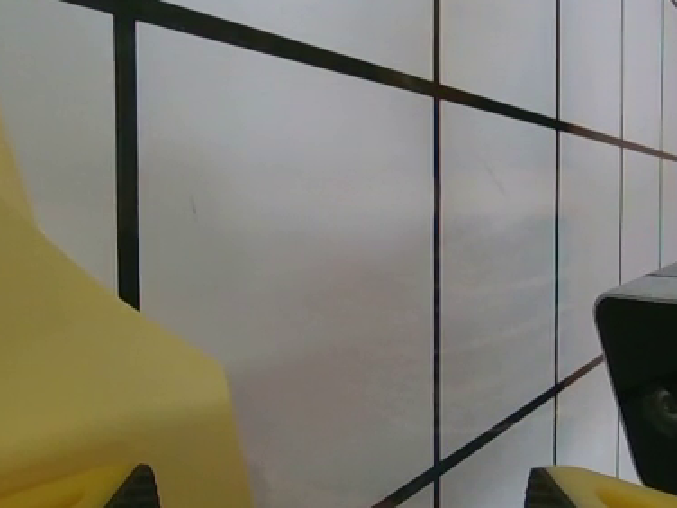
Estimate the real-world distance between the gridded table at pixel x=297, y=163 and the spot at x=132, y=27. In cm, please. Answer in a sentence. The 3D distance between the gridded table at pixel x=297, y=163 and the spot at x=132, y=27 comes to 4.3 cm.
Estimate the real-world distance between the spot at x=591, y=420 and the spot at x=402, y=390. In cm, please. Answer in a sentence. The 3D distance between the spot at x=591, y=420 and the spot at x=402, y=390 comes to 17.5 cm.
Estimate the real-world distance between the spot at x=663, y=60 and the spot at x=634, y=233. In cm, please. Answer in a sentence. The 3D distance between the spot at x=663, y=60 and the spot at x=634, y=233 comes to 12.7 cm.
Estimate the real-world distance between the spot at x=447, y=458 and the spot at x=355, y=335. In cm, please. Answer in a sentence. The 3D distance between the spot at x=447, y=458 and the spot at x=355, y=335 comes to 6.1 cm.
